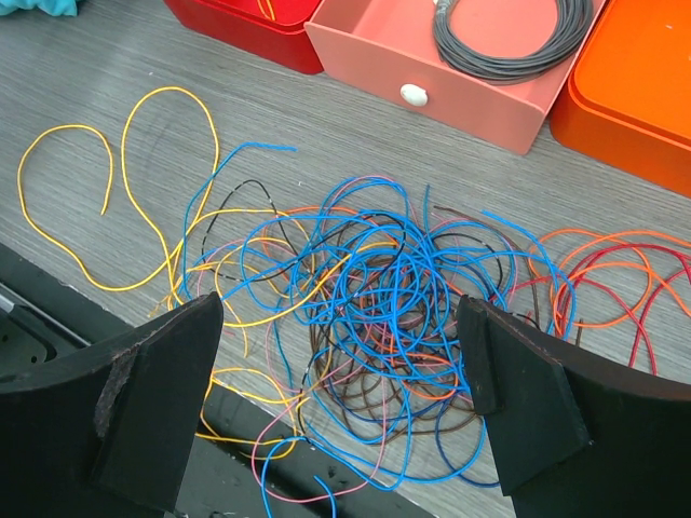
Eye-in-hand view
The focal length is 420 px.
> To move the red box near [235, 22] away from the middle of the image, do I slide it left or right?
Left
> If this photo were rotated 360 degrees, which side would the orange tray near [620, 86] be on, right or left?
Right
